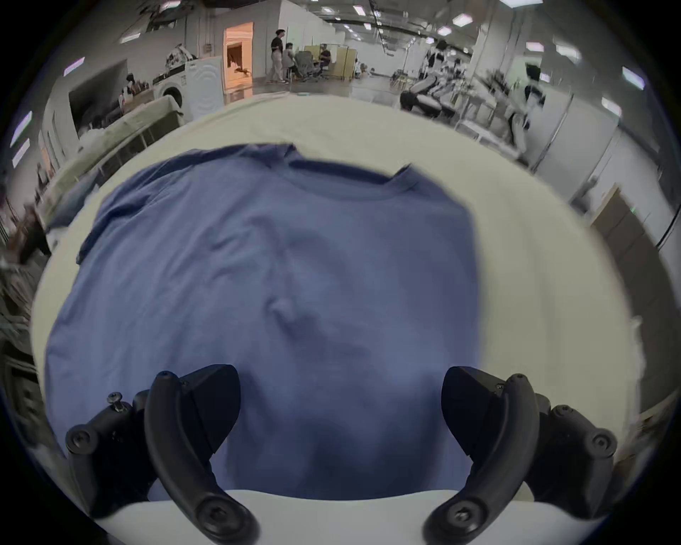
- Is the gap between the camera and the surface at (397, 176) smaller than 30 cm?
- Yes
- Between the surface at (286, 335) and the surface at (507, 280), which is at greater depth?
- Looks like the surface at (507, 280).
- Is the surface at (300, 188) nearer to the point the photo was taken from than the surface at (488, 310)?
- No
